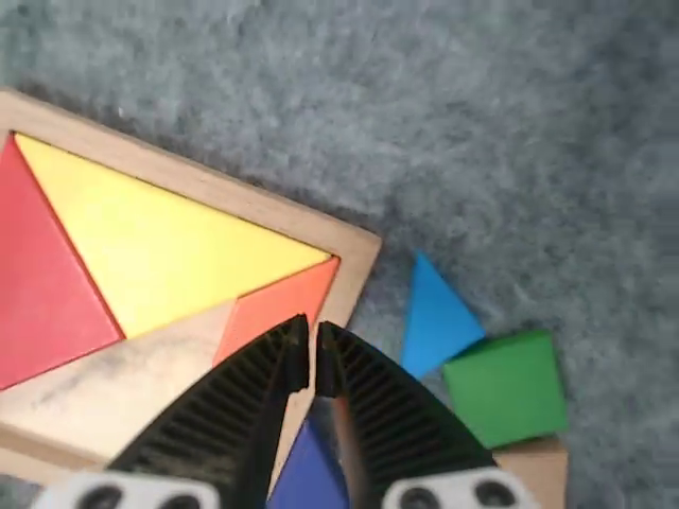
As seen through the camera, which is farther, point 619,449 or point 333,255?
point 619,449

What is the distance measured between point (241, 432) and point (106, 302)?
0.085 m

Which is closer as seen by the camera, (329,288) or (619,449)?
(329,288)

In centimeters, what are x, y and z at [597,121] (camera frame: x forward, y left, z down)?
(14.7, -8.0, -3.9)

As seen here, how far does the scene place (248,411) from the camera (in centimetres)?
9.1

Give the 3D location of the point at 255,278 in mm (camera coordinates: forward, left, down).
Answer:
(148, 24, 9)

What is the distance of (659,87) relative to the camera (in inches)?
5.68

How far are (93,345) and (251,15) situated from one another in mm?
111

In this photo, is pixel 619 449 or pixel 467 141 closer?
pixel 467 141

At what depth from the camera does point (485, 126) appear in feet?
0.483

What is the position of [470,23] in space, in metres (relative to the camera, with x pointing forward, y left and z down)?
(0.140, -0.040, -0.065)

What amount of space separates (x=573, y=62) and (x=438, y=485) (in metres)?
0.127

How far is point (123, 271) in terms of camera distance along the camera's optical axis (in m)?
0.148

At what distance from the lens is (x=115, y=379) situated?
0.162 m

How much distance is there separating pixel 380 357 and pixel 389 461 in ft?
0.101

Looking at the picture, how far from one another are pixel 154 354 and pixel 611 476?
16.8 centimetres

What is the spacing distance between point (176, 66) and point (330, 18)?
0.156 ft

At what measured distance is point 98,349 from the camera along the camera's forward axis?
0.153 meters

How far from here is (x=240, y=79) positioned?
0.473 feet

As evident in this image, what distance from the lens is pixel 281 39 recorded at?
0.464 ft

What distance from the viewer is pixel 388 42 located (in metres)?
0.142
